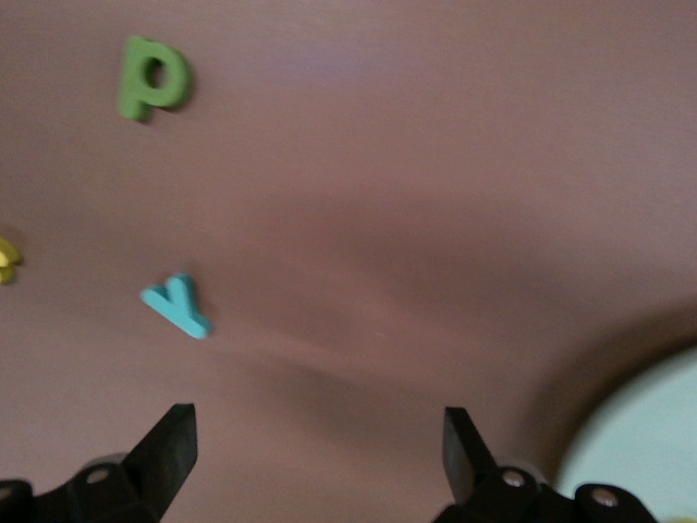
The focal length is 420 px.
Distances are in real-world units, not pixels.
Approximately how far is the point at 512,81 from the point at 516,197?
0.047 meters

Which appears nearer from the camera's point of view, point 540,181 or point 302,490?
point 540,181

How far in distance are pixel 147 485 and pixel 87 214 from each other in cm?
13.7

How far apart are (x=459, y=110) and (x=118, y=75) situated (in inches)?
5.65

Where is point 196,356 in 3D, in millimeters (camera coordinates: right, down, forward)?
(-81, 49, 221)

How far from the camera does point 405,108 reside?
173 mm

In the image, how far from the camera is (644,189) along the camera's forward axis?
0.177m

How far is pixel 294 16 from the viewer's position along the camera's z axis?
0.539ft

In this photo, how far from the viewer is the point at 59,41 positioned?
173 mm

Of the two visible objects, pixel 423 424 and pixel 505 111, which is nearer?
pixel 505 111

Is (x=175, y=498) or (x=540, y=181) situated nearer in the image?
(x=540, y=181)

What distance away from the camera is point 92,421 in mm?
240

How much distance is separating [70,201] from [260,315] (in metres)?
0.104

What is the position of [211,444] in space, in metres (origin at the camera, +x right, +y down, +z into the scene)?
(-0.080, 0.104, 0.240)

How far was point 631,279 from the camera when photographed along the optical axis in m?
0.190

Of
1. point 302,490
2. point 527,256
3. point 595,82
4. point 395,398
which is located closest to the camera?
point 595,82

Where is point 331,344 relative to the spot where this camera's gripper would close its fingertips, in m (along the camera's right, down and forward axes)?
(0.001, -0.019, 0.049)

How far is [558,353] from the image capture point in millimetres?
205

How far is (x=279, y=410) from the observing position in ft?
0.751

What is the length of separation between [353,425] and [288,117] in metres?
0.161

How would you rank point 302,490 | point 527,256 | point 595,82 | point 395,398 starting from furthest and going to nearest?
point 302,490, point 395,398, point 527,256, point 595,82

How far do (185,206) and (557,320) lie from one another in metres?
0.182

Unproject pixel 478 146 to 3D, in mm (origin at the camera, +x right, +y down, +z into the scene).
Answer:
(53, -49, 176)

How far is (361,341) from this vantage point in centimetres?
21.1

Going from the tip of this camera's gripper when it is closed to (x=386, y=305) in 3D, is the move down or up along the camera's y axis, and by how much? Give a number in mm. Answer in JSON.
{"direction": "up", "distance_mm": 39}

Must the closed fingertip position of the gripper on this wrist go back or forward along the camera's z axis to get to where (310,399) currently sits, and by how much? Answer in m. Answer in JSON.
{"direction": "forward", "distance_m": 0.061}

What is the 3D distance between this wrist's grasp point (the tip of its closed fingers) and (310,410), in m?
0.067
